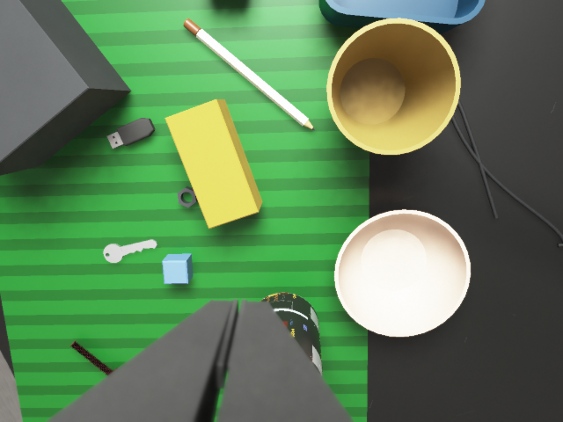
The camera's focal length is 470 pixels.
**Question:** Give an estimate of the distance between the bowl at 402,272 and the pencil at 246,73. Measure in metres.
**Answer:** ~0.227 m

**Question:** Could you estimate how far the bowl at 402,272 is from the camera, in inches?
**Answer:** ~17.2 in

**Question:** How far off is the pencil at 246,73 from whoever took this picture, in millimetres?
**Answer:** ~400 mm

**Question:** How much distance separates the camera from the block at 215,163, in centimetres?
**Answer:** ~38.2 cm

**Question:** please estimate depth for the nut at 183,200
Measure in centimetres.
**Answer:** ~42.9 cm

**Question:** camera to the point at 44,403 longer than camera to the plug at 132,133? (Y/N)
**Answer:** Y

